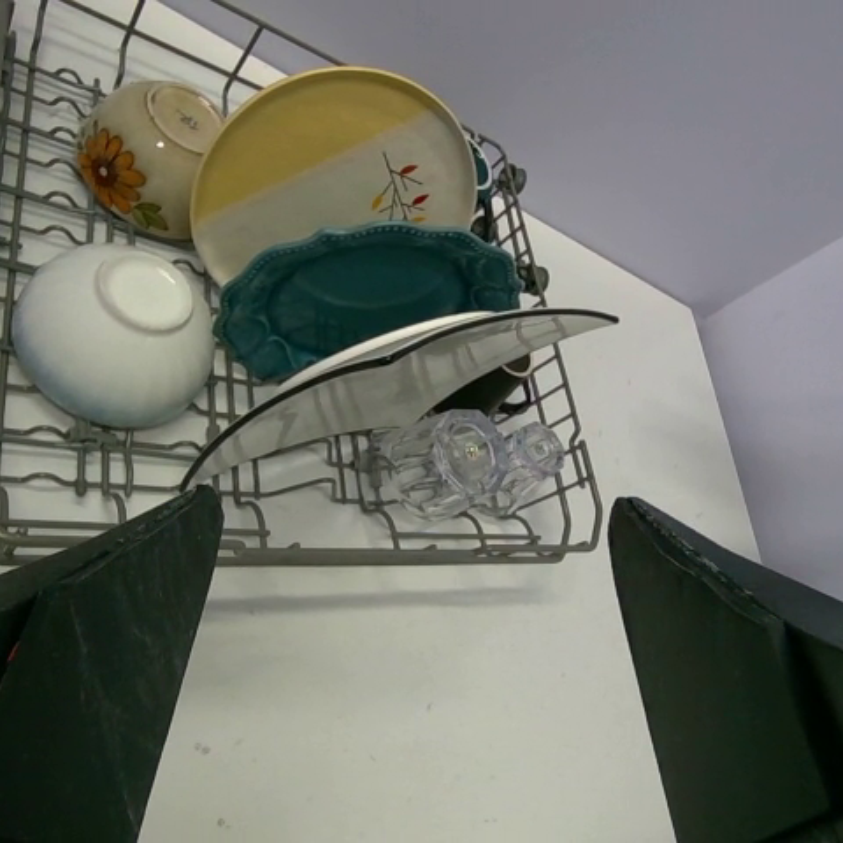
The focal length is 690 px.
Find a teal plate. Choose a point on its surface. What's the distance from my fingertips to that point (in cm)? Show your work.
Where the fingertips would meet: at (412, 507), depth ≈ 14.9 cm
Teal plate: at (339, 288), depth ≈ 45.1 cm
Ahead = object depth − fingertip depth = 45.1 − 14.9 = 30.2 cm
Right of the fingertips ≈ -6.0 cm
Down from the fingertips ≈ -10.7 cm
Distance = √(ahead² + right² + down²) = √(30.2² + (-6.0)² + (-10.7)²) = 32.6 cm
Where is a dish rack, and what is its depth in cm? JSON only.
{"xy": [30, 478], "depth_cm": 39.1}
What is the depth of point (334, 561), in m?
0.495
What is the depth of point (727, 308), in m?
1.067
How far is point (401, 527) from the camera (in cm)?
54.6
